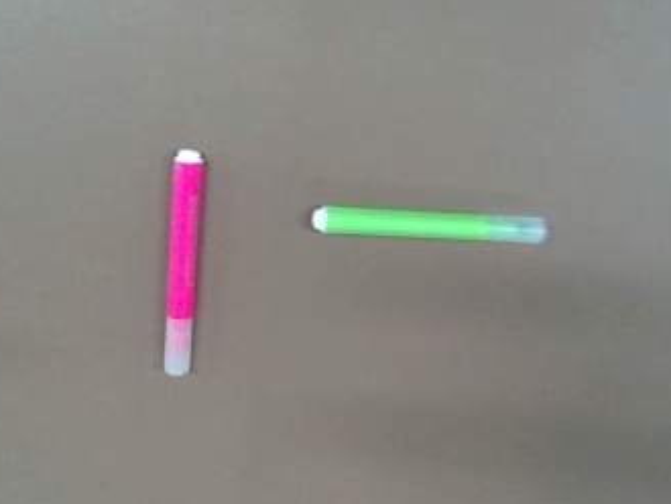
Work out which of pixel (387, 478) and pixel (45, 25) is closer to the camera. Tell me briefly.
Pixel (45, 25), I think.
Is pixel (255, 74) more distant from the camera than 30 cm?
Yes
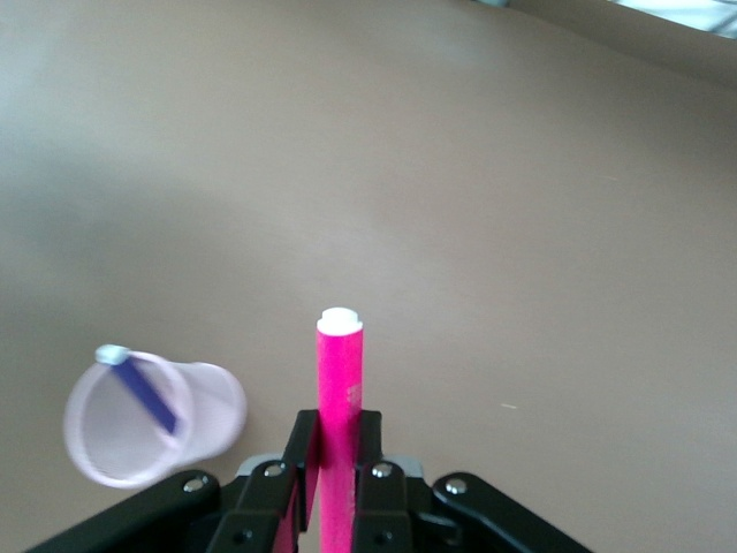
Work out which of pixel (143, 177) and pixel (692, 282) is closer to the camera. Tell me briefly.
Pixel (692, 282), I think.
Is pixel (552, 418) more distant from the camera than 16 cm?
Yes
